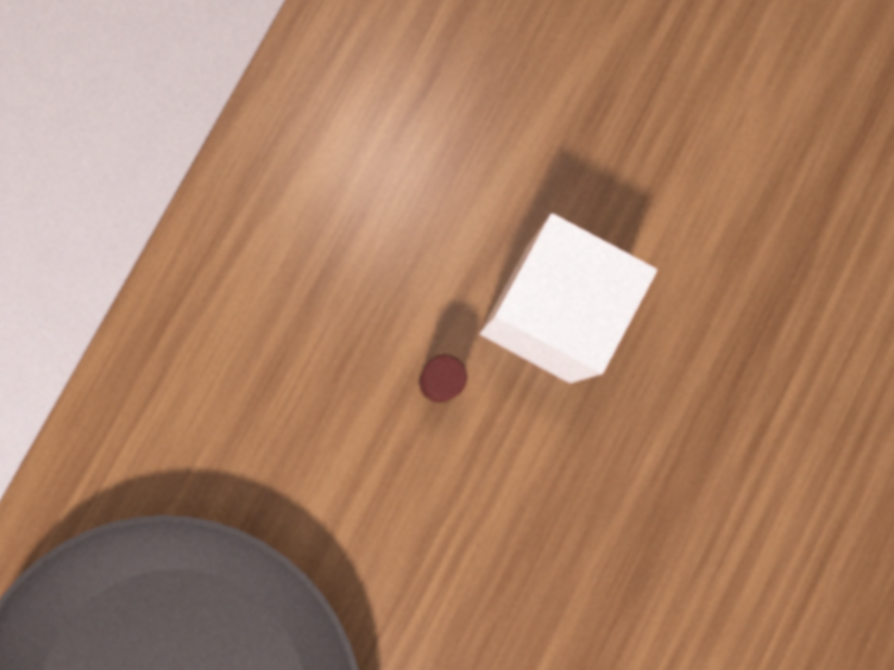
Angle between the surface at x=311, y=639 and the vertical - 57 deg
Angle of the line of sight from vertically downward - 10 deg
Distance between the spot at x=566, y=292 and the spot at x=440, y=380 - 7cm
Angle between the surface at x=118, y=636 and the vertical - 90 deg
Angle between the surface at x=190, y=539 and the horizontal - 37 deg
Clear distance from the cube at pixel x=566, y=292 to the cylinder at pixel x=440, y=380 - 2cm
